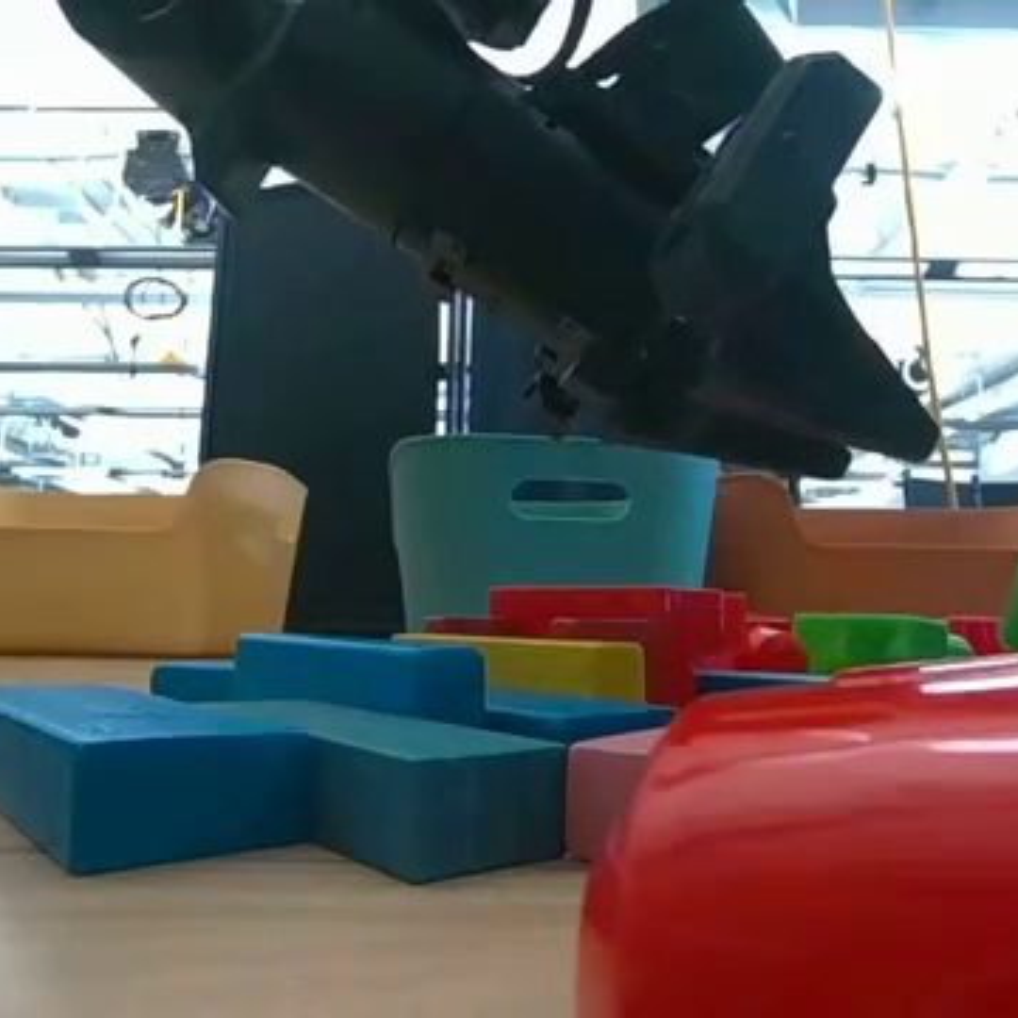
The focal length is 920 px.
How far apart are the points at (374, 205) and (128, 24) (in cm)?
8.8
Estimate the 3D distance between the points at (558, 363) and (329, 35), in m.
0.108
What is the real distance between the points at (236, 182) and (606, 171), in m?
0.105
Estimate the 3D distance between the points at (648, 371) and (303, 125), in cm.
13.0
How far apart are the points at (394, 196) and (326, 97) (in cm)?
3.0
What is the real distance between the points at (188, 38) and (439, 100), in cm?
7.7
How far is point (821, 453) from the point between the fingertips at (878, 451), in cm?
2.1
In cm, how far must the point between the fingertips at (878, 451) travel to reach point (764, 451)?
3.4
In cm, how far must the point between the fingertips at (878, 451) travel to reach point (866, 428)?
3.5
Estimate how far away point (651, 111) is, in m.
0.248
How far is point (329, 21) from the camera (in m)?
0.240
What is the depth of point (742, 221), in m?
0.178
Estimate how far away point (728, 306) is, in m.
0.190
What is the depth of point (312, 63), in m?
0.239
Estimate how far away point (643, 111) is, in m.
0.248
